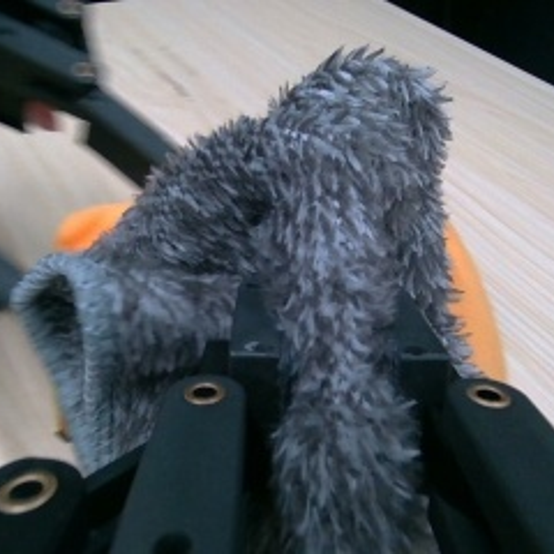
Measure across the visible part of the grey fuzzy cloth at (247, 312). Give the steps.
True size ≈ 8.8 cm
Opposite edges: (31, 333), (452, 293)
Size in the image = sqrt((452 - 31)^2 + (333 - 293)^2) = 423 px
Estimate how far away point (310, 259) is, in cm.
8.3
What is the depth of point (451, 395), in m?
0.07
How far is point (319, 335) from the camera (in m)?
0.08
